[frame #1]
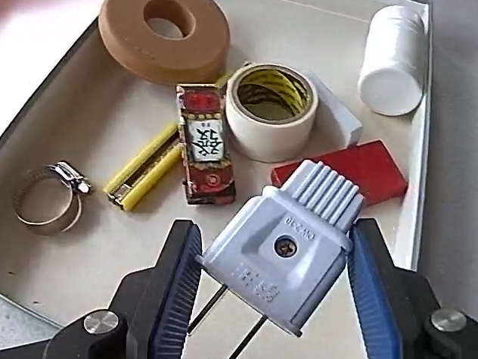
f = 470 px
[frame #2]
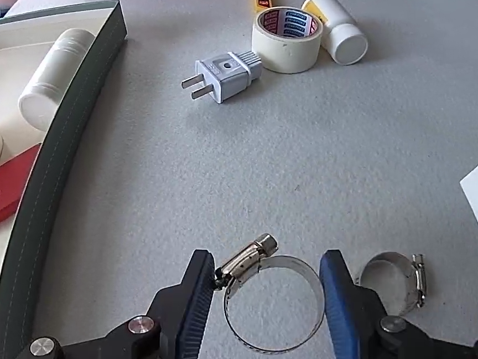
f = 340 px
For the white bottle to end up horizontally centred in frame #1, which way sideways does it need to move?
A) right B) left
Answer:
B)
